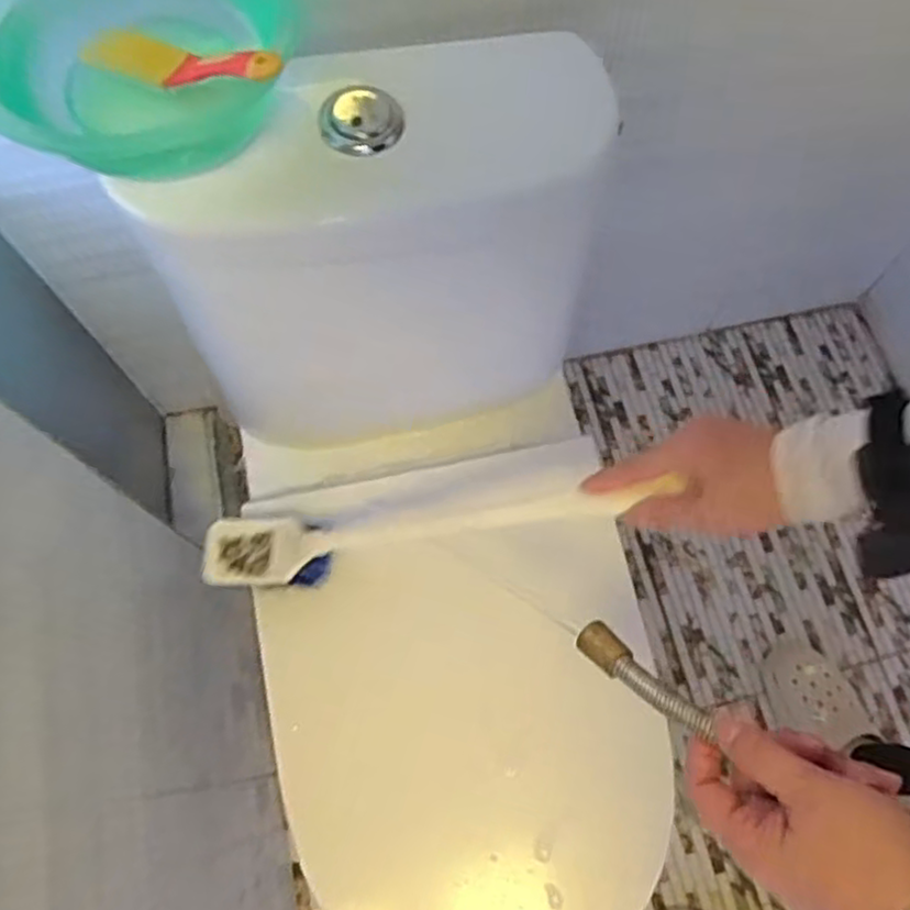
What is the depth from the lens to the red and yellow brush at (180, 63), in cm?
46.4
